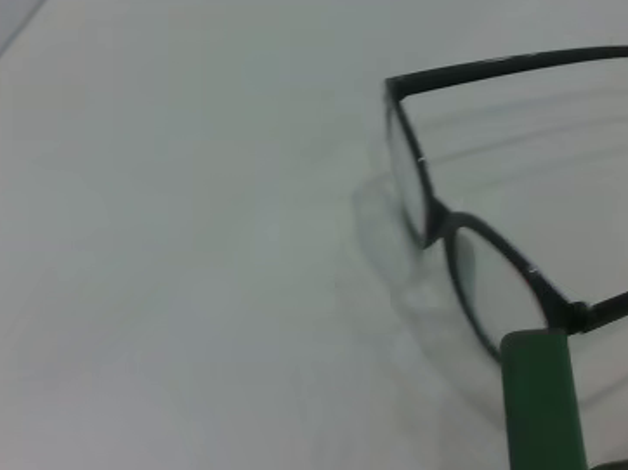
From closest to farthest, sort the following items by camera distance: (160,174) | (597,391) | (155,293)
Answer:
(597,391) < (155,293) < (160,174)

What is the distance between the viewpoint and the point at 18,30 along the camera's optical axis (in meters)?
0.57

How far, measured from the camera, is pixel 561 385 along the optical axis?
28.2 cm

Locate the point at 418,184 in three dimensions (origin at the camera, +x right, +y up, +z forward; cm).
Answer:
(3.9, 1.9, 39.2)

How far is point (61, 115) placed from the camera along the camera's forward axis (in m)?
0.51

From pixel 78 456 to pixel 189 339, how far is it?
0.06m

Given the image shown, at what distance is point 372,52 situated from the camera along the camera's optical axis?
20.28 inches

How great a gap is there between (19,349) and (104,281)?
4.3cm

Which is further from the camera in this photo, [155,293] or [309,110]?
[309,110]

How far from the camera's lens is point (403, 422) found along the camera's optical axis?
34.4 cm

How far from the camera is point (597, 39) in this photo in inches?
19.52

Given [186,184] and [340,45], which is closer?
[186,184]

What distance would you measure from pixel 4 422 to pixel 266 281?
10.8cm

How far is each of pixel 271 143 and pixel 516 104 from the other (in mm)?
108

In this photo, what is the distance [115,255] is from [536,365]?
7.80 inches

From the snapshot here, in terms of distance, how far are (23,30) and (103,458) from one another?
30.9cm

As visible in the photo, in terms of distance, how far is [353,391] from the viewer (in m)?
0.36

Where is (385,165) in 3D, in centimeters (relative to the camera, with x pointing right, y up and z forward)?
(3.0, 2.9, 44.6)

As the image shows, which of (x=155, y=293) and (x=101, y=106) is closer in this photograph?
(x=155, y=293)

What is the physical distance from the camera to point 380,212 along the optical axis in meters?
0.42

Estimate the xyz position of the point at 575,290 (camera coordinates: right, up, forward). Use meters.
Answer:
(0.092, -0.020, 0.378)

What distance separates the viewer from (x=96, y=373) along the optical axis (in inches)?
14.89

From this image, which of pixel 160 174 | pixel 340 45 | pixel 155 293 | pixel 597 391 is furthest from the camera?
pixel 340 45
